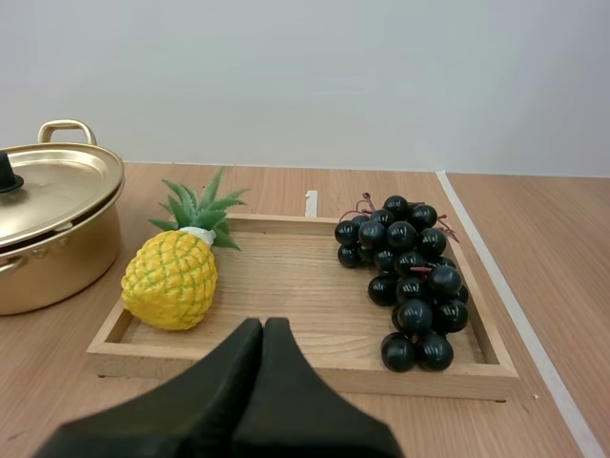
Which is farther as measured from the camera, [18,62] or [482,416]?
[18,62]

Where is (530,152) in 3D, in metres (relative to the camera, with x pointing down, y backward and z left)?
(-0.101, -0.457, -0.279)

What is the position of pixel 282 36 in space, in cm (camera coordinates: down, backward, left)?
(-20.9, -39.2, 2.6)

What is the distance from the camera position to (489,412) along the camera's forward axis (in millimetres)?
222

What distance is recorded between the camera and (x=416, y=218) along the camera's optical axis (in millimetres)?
295

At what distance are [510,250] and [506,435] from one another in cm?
18.8

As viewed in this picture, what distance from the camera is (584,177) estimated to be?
1.549 feet

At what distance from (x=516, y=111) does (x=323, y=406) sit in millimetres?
473

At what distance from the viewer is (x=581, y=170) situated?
46.8cm

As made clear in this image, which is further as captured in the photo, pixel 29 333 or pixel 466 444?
pixel 29 333

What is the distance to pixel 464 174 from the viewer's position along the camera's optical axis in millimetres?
476

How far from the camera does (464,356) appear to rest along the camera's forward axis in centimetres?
24.6

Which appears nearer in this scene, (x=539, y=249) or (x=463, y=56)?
(x=539, y=249)

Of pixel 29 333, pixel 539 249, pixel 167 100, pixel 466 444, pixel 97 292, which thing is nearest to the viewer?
pixel 466 444

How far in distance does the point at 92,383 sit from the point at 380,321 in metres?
0.196

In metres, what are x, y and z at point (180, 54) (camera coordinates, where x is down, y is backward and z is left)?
(-0.198, -0.408, 0.141)

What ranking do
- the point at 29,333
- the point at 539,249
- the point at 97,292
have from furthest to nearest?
the point at 539,249, the point at 97,292, the point at 29,333

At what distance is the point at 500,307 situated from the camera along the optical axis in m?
0.291

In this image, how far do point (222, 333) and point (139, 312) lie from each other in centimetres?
5.6

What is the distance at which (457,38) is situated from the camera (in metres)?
0.386

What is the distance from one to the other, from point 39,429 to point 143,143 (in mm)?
353

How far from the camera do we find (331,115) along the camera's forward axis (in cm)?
44.2

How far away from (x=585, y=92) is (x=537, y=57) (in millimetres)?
75
